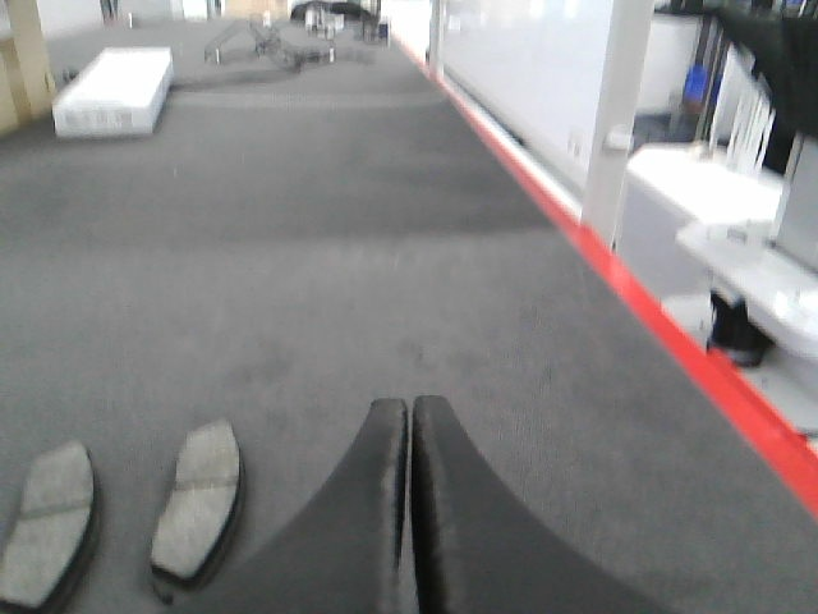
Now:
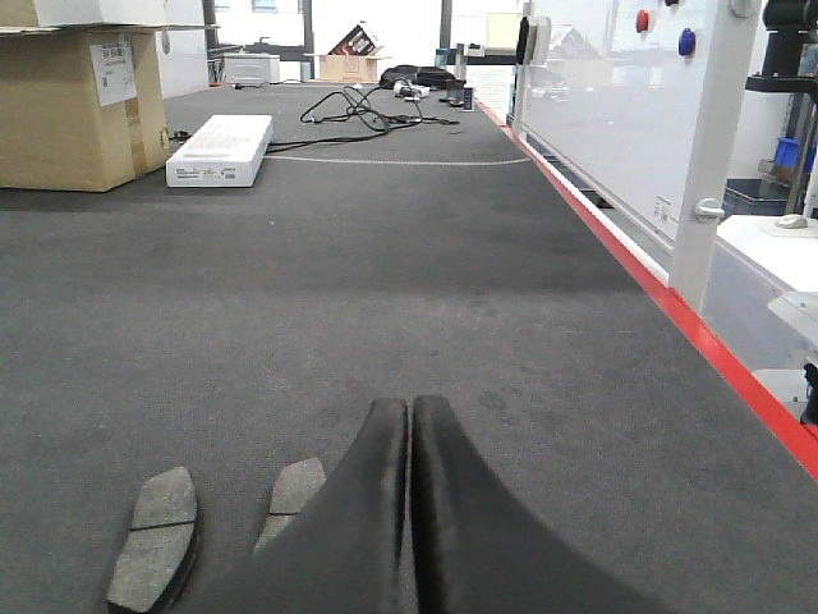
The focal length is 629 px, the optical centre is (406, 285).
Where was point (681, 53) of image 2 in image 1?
out of view
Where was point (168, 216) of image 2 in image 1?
[56, 169]
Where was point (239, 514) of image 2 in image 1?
[142, 489]
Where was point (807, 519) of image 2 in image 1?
[710, 444]
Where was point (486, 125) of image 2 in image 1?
[402, 64]
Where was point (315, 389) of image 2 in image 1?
[224, 349]
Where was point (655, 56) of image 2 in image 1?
out of view
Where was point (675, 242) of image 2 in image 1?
[587, 177]
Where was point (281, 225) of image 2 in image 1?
[185, 174]
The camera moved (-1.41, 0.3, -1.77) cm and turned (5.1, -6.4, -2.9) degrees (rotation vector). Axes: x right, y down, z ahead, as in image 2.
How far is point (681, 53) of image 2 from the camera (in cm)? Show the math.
In image 1: out of view, so can't triangulate
Depth by eye ≈ 71.4 cm
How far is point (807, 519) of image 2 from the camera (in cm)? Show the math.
In image 1: (710, 444)
Lens distortion: small
Corrected for the turn = (710, 444) rotated by (-5.1, 6.4, 2.9) degrees = (802, 536)
Disparity in y = 536 − 519 = 17 px
Pixels from centre = 536 − 285 = 251 px
Depth = (focal length × move down − pixels from centre × move ahead) ÷ disparity = (629 × 0.3 − 251 × (-1.77)) ÷ 17 = (188.7 − (-444.27)) ÷ 17 = 632.97 ÷ 17 = 37.2 cm
